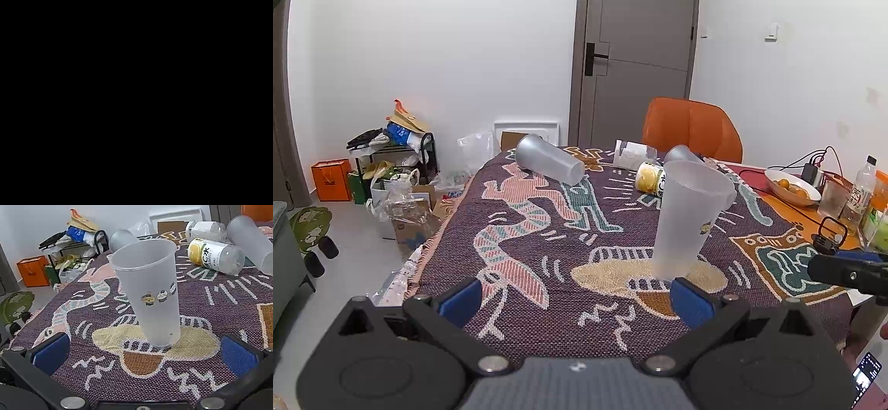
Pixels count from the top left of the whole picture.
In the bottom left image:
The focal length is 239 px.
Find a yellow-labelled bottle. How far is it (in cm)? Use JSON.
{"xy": [216, 256], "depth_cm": 47.2}
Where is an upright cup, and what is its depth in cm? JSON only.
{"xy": [148, 292], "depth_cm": 29.0}
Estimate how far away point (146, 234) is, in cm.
198.6
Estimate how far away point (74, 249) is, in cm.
229.9
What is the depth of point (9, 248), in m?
2.692
